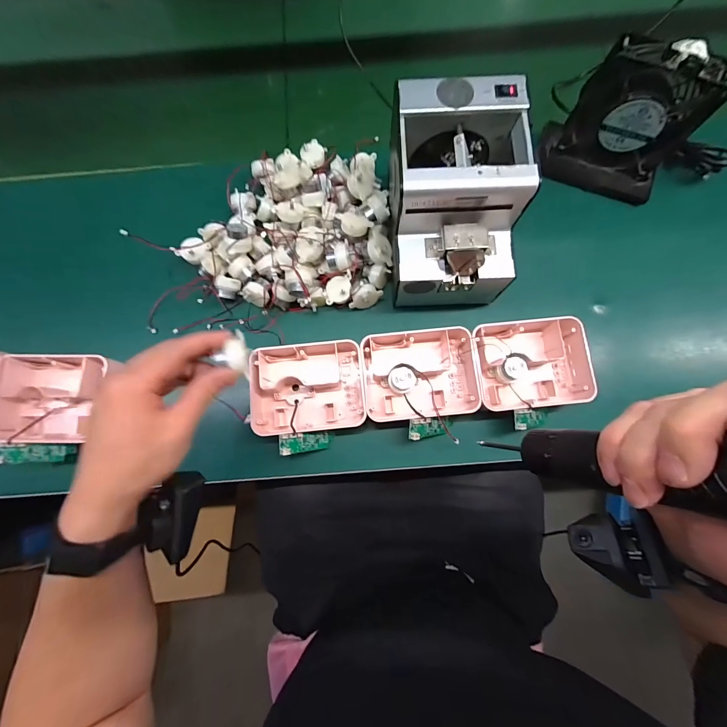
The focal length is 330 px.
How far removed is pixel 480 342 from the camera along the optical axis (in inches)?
14.70

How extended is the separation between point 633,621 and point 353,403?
471mm

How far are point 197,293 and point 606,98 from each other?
525 millimetres

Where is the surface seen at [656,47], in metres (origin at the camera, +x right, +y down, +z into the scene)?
(0.298, -0.321, 0.338)

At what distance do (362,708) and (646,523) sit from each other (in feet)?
0.91

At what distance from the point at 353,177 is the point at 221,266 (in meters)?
0.20

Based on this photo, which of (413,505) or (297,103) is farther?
(297,103)

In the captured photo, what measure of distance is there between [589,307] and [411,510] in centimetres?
34.8

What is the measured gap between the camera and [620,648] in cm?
44.2

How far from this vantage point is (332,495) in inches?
17.52

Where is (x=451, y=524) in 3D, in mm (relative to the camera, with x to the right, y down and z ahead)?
(116, 213, 439)

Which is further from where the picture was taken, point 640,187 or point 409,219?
point 640,187

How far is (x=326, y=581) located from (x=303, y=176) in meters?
0.51

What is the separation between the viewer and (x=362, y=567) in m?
0.42

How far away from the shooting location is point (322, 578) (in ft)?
1.39

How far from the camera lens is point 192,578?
0.61 metres

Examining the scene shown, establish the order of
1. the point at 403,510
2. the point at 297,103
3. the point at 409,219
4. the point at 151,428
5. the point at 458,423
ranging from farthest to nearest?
the point at 297,103 → the point at 403,510 → the point at 458,423 → the point at 409,219 → the point at 151,428

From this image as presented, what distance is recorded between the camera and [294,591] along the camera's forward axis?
43.6 centimetres

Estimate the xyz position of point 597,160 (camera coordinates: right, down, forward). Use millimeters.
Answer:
(312, -270, 442)

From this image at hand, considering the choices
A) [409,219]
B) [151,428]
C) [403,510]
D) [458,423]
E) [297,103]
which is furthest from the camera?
[297,103]

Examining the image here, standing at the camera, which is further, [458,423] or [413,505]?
[413,505]

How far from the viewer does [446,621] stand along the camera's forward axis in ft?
1.28

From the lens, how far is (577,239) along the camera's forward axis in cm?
46.6
